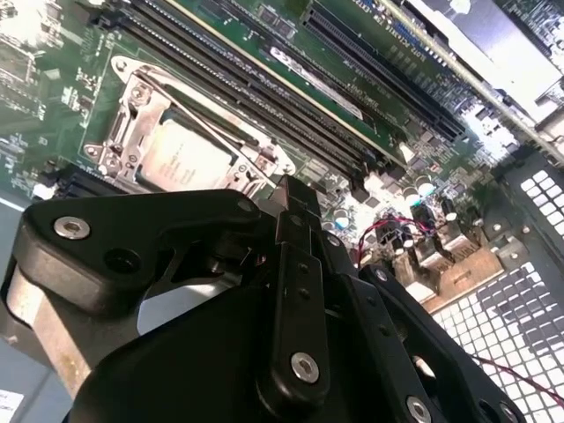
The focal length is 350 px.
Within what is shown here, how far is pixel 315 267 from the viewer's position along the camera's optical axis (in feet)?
0.311

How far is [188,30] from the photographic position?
0.481 ft

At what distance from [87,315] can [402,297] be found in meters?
0.086

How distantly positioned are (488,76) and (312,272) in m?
0.068

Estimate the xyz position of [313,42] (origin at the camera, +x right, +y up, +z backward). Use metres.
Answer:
(0.014, 0.072, -0.149)

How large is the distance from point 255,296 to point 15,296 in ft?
0.165

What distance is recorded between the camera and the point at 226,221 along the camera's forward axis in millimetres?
99

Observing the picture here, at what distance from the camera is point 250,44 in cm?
13.1

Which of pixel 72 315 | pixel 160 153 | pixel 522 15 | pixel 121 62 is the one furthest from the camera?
pixel 160 153

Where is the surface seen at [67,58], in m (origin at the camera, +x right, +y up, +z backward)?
(-0.100, 0.071, -0.161)

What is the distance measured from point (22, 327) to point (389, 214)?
0.179 metres

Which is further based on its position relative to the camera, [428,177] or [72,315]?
[428,177]

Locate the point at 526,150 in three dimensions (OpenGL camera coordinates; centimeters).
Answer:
(12.3, 3.1, -17.4)

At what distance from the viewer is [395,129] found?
0.171 m

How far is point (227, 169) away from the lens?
18.6cm

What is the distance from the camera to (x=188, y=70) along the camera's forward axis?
157 millimetres

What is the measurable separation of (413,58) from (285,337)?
0.135 m

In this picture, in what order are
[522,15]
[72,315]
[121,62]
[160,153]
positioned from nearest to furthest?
[72,315] → [522,15] → [121,62] → [160,153]

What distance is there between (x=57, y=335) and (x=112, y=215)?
1.04 inches

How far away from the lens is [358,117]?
14.8 centimetres

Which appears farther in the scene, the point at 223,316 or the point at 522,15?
the point at 522,15

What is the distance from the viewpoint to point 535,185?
0.165 m

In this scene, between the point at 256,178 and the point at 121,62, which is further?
the point at 256,178
